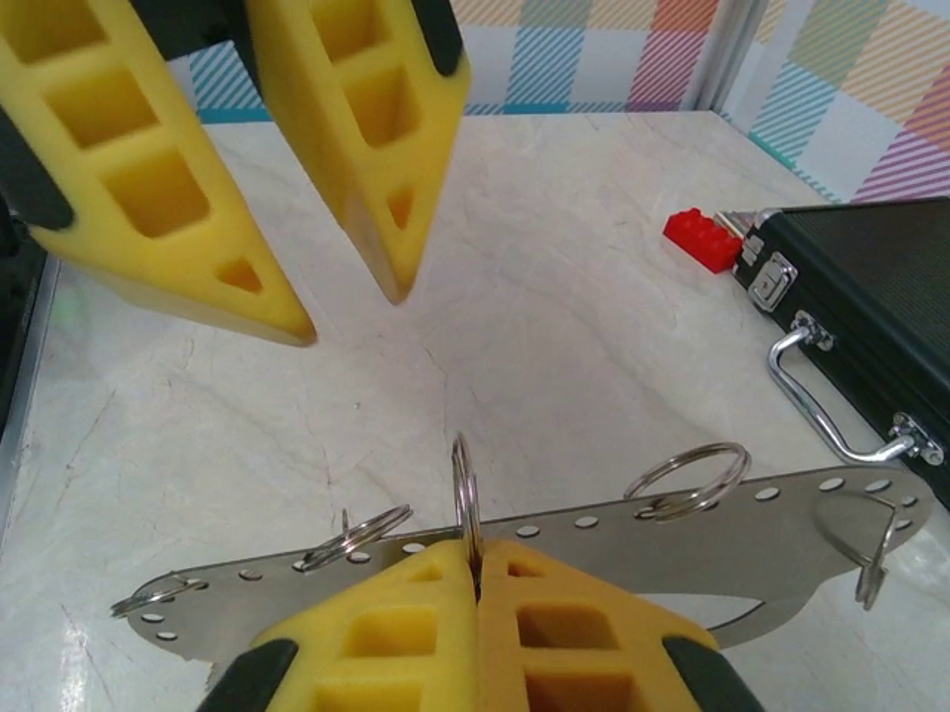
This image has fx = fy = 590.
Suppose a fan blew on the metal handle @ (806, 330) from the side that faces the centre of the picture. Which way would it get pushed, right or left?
right
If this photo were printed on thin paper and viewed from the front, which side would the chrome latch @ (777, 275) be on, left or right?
right
